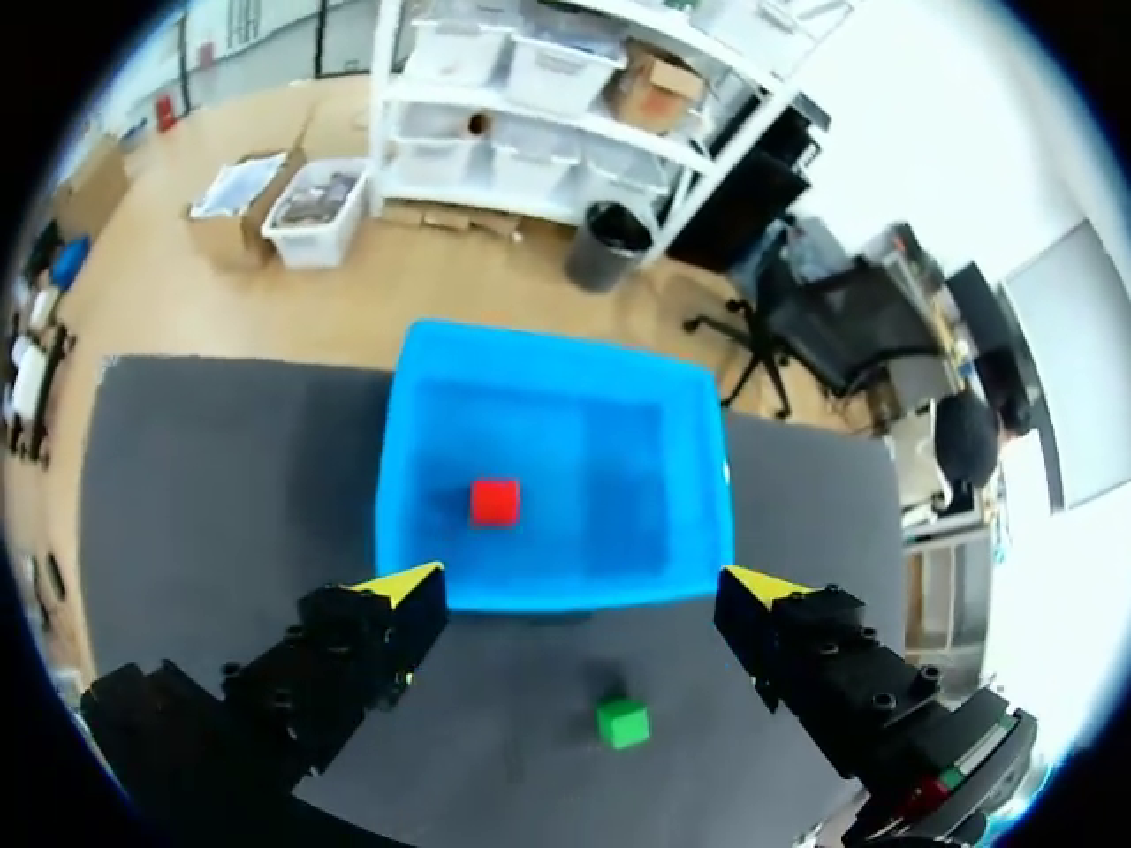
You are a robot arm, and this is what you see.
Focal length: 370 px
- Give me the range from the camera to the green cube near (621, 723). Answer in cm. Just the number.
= 21.5
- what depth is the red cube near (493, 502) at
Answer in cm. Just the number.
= 23.4
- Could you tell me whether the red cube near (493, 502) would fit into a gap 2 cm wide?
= no
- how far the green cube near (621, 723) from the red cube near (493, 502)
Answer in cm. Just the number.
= 19.3
